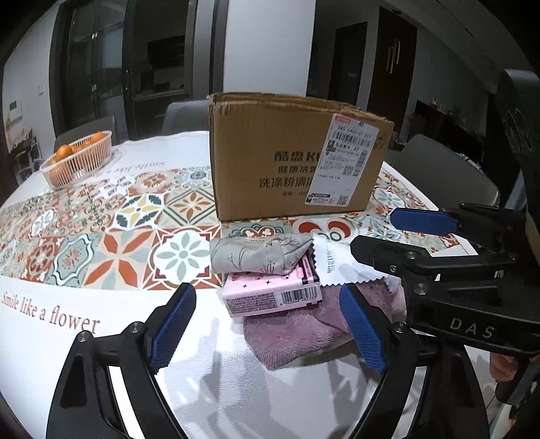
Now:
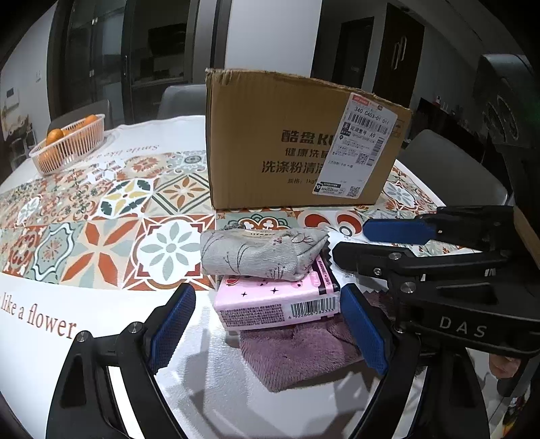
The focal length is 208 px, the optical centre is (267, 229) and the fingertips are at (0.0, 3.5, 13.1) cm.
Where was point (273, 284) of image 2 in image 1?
[267, 277]
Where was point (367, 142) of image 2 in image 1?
[351, 155]
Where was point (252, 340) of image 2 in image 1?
[252, 325]
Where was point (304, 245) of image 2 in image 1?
[290, 246]
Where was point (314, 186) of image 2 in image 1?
[305, 197]
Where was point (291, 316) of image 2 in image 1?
[282, 303]
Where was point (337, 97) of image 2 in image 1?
[321, 118]
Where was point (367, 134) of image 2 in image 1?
[351, 148]
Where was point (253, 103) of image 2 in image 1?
[249, 130]
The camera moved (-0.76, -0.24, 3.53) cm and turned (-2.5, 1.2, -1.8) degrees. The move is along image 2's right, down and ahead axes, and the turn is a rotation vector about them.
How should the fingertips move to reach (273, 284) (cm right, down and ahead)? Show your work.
In image 1: (267, 277)
Lens distortion: small
Corrected for the turn = (267, 277) rotated by (2.5, -1.2, 1.8) degrees = (261, 267)
Shift in y = 267 - 284 = -17 px
Pixels from centre = 267 - 229 = 38 px
Depth = (focal length * move down - pixels from centre * move ahead) / shift = (208 * (-0.24) - 38 * 3.53) / (-17) = (-49.92 - 134.14) / (-17) = -184.06 / (-17) = 10.8 cm
Right of the camera = (x - centre x) * depth / focal length = (273 - 267) * 10.8 / 208 = 0.3 cm
Down from the camera = (y - centre y) * depth / focal length = (284 - 229) * 10.8 / 208 = 2.9 cm
Offset = (right, down, depth) - fingertips = (0.3, 2.9, 10.8) - (0.0, 3.5, 13.1) = (0.3, -0.6, -2.3) cm
Between the fingers? maybe
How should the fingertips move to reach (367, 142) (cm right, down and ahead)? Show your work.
In image 1: (351, 155)
Lens distortion: too large to triangulate
Depth by eye ≈ 19.9 cm
Right of the camera ≈ 11.1 cm
Down from the camera ≈ -9.8 cm
Offset = (right, down, depth) - fingertips = (11.1, -9.8, 19.9) - (0.0, 3.5, 13.1) = (11.1, -13.3, 6.8) cm
Between the fingers? no
